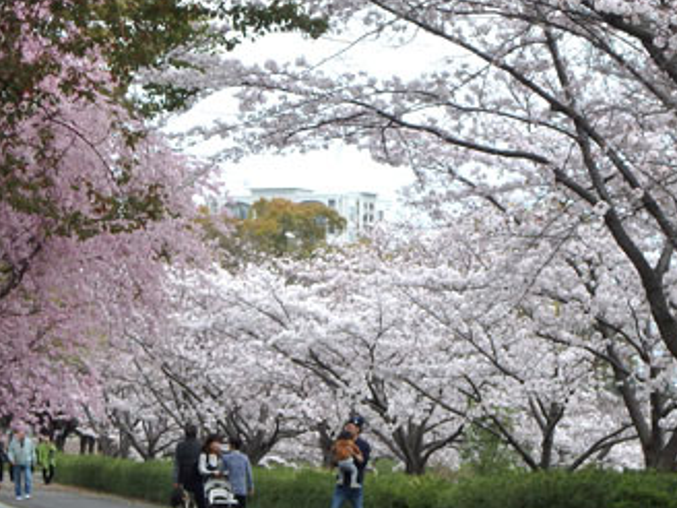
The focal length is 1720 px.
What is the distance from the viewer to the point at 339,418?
139 ft

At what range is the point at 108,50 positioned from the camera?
72.5ft

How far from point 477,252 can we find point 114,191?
6.07 m

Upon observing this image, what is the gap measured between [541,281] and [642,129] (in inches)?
373

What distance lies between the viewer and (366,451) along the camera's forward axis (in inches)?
1024

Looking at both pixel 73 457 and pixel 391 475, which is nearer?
pixel 391 475

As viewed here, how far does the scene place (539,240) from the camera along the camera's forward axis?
21363 mm

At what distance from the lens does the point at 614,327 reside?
27.5m

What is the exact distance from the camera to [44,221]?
26059 mm

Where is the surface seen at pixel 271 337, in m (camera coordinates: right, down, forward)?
(-1.57, 1.96, 40.31)

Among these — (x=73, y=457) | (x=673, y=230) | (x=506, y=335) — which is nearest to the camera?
(x=673, y=230)

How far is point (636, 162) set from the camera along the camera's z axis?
729 inches

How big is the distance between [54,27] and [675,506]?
9717 millimetres

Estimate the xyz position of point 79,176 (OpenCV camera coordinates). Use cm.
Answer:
(-397, -118, 2651)

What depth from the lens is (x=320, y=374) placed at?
130 feet

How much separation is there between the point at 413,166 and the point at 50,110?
270 inches

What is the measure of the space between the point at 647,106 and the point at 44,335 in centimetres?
1444

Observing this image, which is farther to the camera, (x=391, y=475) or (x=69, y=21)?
(x=391, y=475)

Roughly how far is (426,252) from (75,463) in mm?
36806

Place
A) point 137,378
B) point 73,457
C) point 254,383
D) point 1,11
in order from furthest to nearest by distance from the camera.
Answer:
point 73,457 > point 137,378 > point 254,383 > point 1,11

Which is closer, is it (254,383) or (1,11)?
(1,11)

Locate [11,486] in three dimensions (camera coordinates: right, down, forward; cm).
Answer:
(-1300, 923, 6838)

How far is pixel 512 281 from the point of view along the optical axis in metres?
24.7
